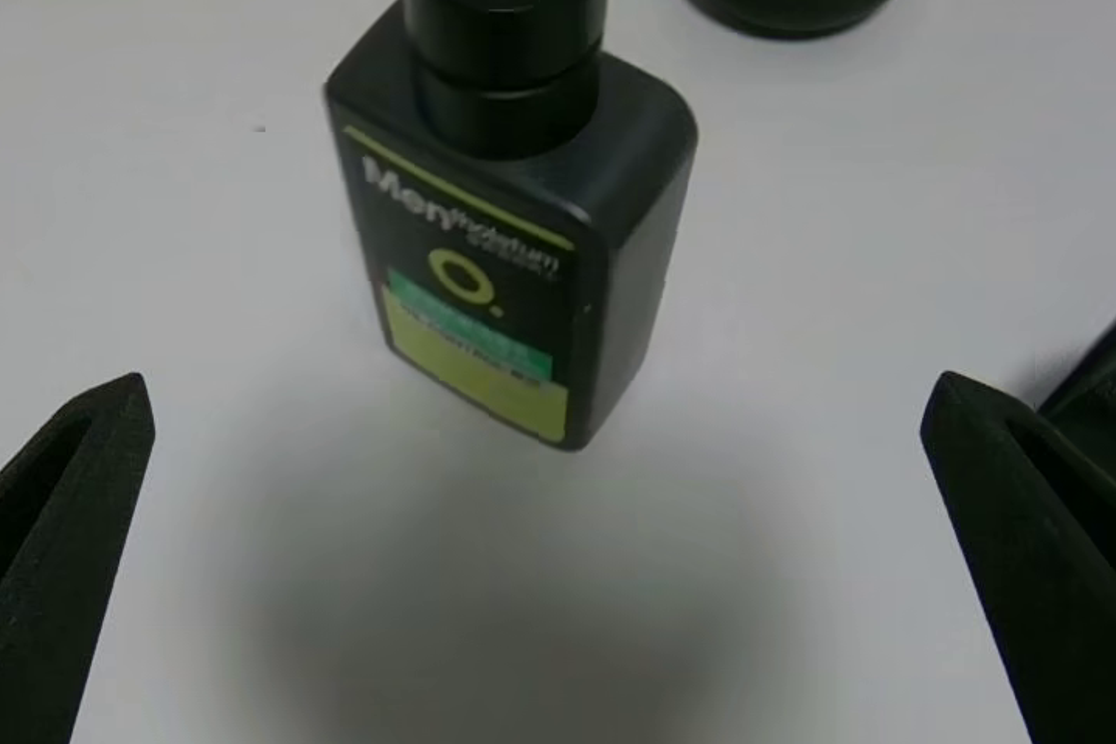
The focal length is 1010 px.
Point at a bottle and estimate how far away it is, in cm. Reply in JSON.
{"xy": [511, 142], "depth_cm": 17.1}
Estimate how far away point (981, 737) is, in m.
0.235
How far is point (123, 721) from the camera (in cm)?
24.1
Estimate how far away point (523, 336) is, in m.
0.215
